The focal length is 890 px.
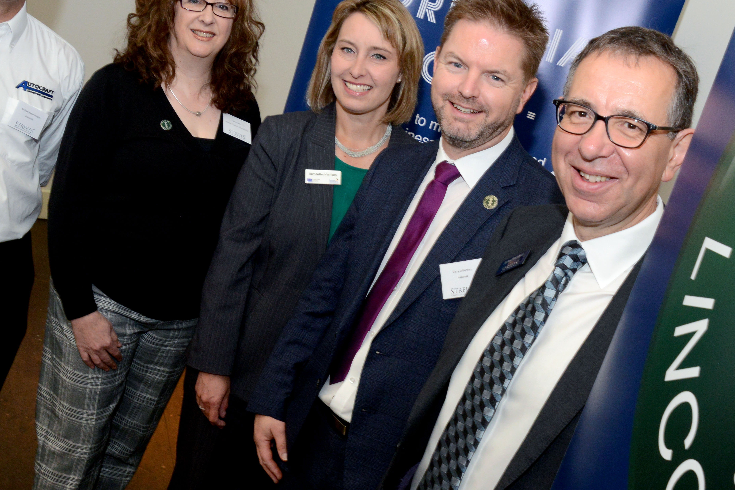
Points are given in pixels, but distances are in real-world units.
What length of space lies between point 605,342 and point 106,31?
16.7 feet

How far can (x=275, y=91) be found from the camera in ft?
18.0

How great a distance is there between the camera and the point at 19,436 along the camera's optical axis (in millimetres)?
3388

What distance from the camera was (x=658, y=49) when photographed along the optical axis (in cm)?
144

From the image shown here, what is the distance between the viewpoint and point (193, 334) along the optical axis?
2377 millimetres

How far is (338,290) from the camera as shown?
215 centimetres

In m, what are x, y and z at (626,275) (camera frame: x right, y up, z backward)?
(0.43, -0.05, -1.46)

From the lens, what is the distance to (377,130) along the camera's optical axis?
7.77 ft

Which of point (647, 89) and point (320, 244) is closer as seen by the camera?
point (647, 89)

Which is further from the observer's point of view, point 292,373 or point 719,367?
point 292,373

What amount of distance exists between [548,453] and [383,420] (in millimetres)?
576

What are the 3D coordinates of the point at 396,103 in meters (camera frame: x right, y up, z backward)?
(0.08, 0.37, -2.40)

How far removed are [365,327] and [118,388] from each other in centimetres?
75

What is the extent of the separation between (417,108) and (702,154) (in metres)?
1.85

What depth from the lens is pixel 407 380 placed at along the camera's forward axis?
1931 mm

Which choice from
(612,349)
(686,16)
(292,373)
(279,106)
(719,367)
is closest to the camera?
(719,367)

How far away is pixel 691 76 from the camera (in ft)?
4.81

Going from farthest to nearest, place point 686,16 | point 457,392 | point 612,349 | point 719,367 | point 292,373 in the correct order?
1. point 686,16
2. point 292,373
3. point 457,392
4. point 612,349
5. point 719,367

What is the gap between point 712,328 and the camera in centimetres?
91

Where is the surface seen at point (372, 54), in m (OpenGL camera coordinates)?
(0.02, 0.48, -2.30)

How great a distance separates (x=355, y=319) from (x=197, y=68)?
2.57 ft

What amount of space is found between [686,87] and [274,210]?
112 centimetres

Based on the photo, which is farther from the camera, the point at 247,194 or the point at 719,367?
the point at 247,194
